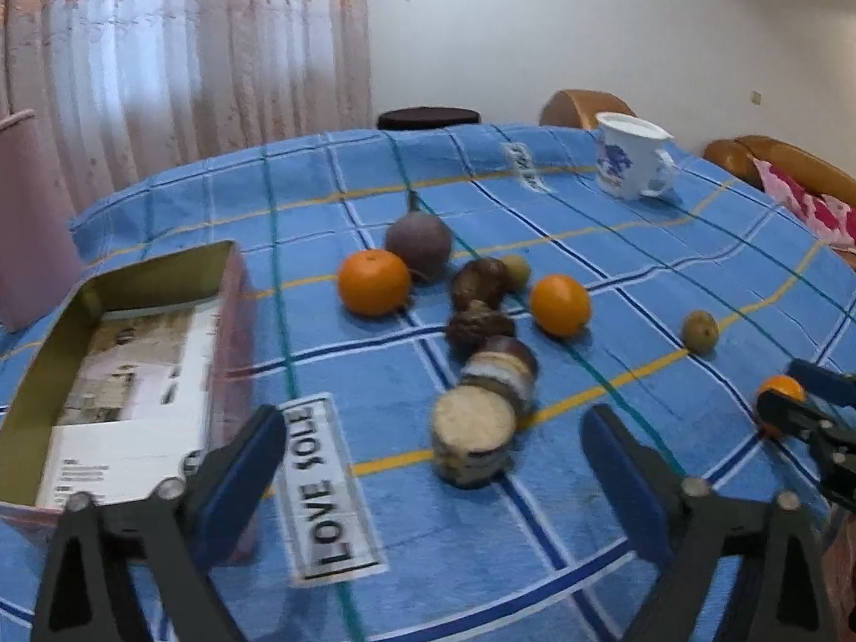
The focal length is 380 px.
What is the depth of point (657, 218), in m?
0.384
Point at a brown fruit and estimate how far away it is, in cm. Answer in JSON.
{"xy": [483, 280], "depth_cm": 22.8}
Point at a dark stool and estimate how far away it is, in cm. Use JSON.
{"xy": [414, 118], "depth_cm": 192.2}
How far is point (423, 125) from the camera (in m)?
1.886
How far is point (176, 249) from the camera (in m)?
0.326
